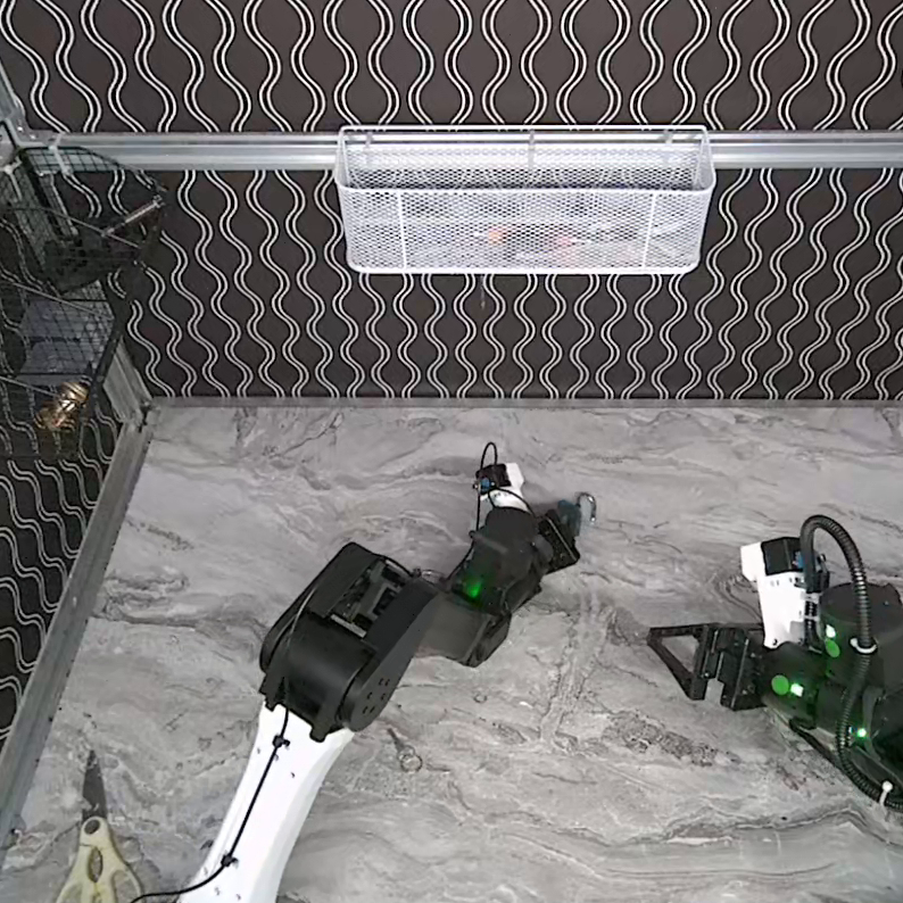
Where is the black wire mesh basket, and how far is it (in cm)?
(8, 349), 95.6 cm
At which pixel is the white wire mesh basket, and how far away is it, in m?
(462, 206), 0.616 m
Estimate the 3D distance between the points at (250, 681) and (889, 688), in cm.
66.6
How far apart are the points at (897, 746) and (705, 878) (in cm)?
32.2
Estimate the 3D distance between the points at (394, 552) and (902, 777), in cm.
65.1
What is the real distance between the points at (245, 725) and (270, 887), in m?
0.28
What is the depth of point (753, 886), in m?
0.82
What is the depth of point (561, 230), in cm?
97.7
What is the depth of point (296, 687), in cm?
63.1
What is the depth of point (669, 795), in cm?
88.1
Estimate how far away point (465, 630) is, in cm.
80.9
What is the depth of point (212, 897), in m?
0.65
